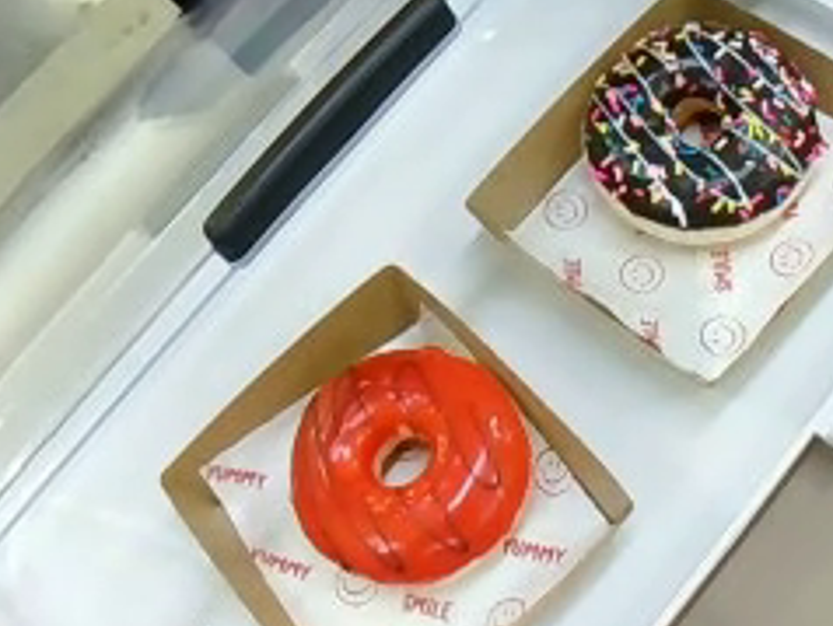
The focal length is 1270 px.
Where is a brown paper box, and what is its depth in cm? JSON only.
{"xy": [393, 299], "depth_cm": 49.9}
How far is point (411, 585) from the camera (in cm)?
46.7
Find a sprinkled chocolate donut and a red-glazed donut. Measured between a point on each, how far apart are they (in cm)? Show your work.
Sprinkled chocolate donut: at (705, 138), depth ≈ 49.6 cm
Red-glazed donut: at (432, 403), depth ≈ 46.4 cm
Offset in the image plane ≈ 14.6 cm
Depth offset = 49.6 − 46.4 = 3.2 cm
Total distance = √(offset in the image plane² + depth offset²) = √(14.6² + 3.2²) = 14.9 cm
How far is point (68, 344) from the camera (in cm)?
34.1
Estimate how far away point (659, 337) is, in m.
0.488
